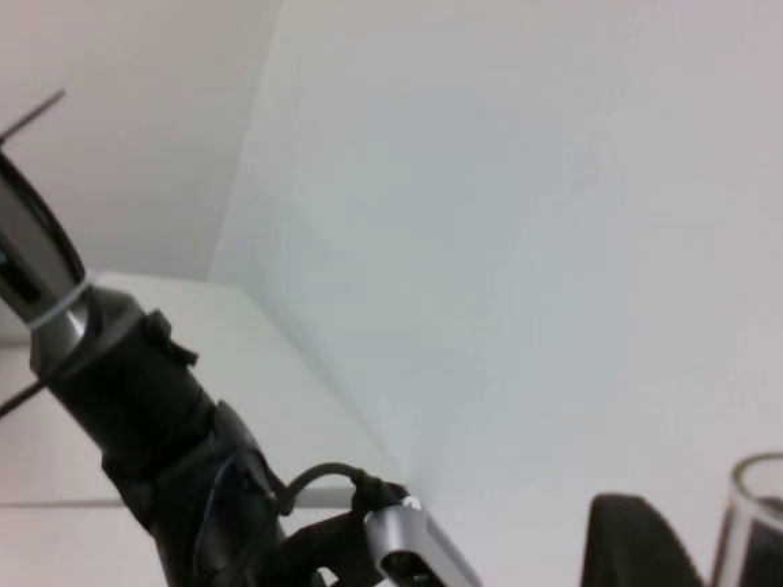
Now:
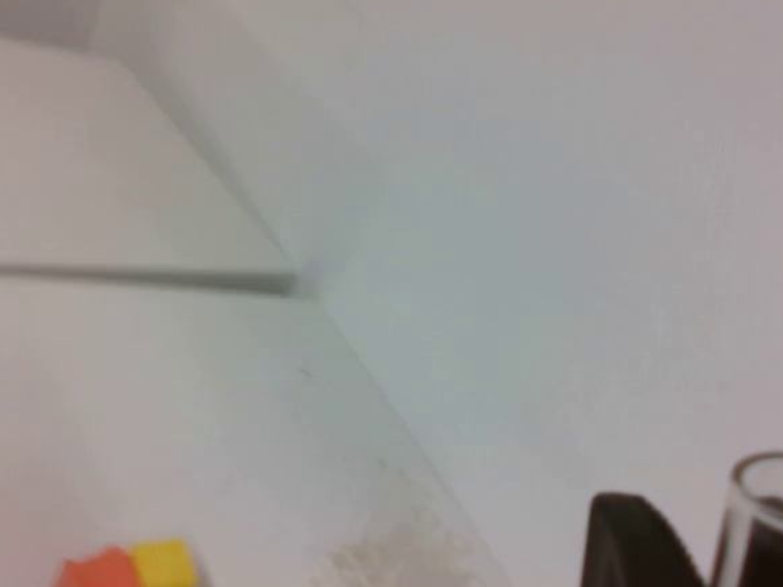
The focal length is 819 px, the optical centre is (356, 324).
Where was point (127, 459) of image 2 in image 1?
out of view
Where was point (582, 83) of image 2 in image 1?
[679, 321]
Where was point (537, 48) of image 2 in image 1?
[633, 291]
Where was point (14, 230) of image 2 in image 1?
hidden
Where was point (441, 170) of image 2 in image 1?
[557, 399]
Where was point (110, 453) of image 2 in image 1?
out of view
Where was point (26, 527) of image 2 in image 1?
out of view
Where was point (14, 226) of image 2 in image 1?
hidden
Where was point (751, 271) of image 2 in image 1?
out of view
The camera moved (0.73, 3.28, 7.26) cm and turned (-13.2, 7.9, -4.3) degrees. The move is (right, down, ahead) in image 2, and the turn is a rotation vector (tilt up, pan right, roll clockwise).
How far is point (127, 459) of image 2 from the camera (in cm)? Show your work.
Same point in image 1: out of view, so can't triangulate
Estimated depth: about 57.5 cm
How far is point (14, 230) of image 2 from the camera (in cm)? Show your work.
Same point in image 1: hidden, so can't triangulate
Estimated depth: about 72.5 cm
